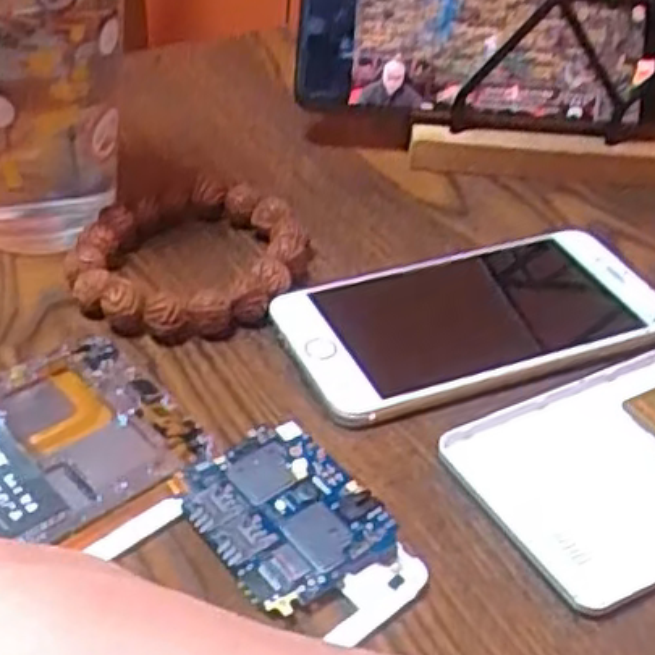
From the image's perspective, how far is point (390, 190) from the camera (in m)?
0.43

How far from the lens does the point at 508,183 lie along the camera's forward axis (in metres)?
0.45

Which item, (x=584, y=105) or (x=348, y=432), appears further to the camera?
(x=584, y=105)

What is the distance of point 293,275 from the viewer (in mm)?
364

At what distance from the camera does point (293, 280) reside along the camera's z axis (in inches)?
14.33

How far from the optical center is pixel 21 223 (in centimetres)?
38.8

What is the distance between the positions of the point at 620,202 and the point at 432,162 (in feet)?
0.28

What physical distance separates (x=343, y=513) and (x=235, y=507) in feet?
0.10

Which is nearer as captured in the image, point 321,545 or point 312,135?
point 321,545

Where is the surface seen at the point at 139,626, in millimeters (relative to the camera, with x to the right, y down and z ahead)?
(-30, 47, 156)

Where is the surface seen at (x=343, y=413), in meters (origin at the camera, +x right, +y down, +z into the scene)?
(0.005, 0.027, 0.318)

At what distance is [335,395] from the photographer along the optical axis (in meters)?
0.32

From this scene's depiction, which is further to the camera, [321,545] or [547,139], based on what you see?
[547,139]

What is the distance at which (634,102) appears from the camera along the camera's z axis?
1.424 ft

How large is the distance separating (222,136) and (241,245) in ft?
0.29

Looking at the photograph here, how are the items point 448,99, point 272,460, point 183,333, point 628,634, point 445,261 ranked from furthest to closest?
point 448,99 > point 445,261 > point 183,333 > point 272,460 > point 628,634

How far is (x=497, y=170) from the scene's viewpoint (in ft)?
1.46

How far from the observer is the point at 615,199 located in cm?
45.0

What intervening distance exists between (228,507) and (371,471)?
4.8 centimetres

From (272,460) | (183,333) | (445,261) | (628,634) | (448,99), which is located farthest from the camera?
(448,99)

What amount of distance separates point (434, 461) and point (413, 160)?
175mm

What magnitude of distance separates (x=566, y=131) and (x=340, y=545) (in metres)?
0.25

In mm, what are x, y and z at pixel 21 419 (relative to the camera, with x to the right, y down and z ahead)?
(-93, 28, 304)
